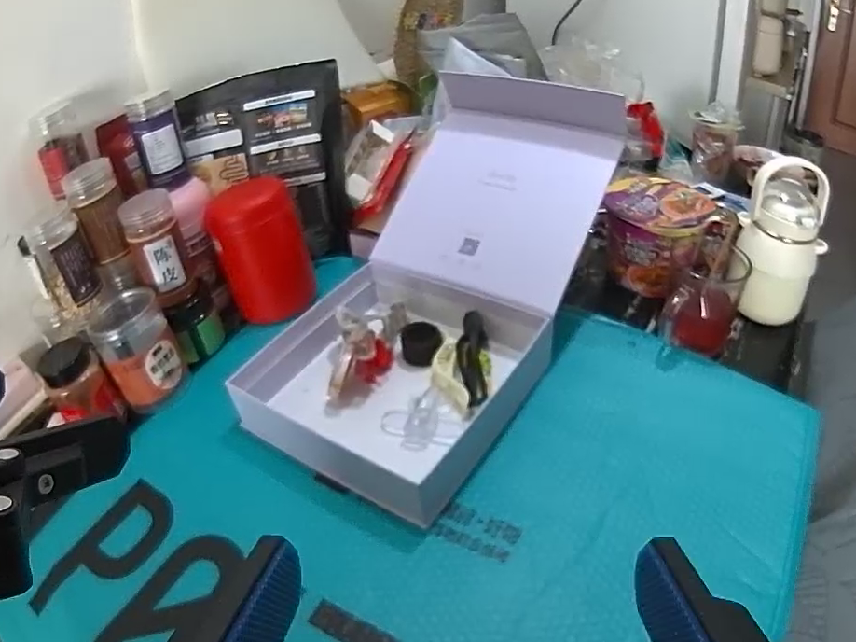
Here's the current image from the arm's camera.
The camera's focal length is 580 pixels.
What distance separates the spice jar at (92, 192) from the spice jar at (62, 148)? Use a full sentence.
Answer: Between the spice jar at (92, 192) and the spice jar at (62, 148), the distance is 9.4 centimeters.
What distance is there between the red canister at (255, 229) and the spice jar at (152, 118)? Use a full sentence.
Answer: A string stretched from the red canister at (255, 229) to the spice jar at (152, 118) would measure 18.4 centimeters.
